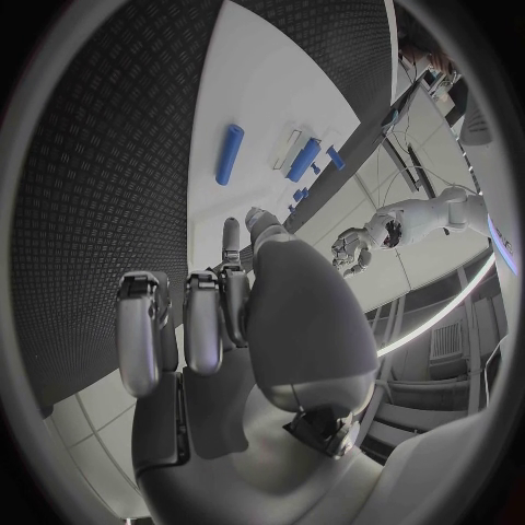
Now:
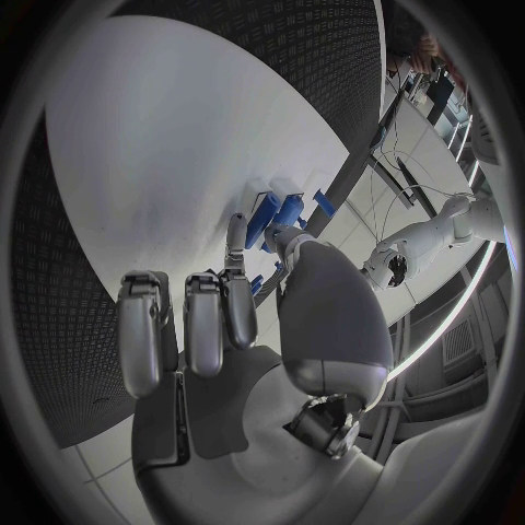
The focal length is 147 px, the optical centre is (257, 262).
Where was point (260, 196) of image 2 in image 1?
[295, 133]
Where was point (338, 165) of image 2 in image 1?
[350, 130]
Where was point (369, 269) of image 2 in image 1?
[368, 229]
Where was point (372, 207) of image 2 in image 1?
[378, 186]
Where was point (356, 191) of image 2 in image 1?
[365, 168]
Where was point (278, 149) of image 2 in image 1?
[308, 104]
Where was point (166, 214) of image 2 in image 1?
[245, 122]
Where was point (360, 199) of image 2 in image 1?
[368, 176]
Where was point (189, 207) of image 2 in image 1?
[256, 123]
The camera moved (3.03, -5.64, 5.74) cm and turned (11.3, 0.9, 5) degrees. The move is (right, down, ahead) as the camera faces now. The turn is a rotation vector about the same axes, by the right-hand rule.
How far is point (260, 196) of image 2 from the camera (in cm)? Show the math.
Match in image 1: (295, 133)
Lens distortion: too large to triangulate
Depth ≈ 12.3 cm
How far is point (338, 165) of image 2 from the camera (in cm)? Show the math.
Match in image 1: (350, 130)
Lens distortion: too large to triangulate
Depth ≈ 23.9 cm
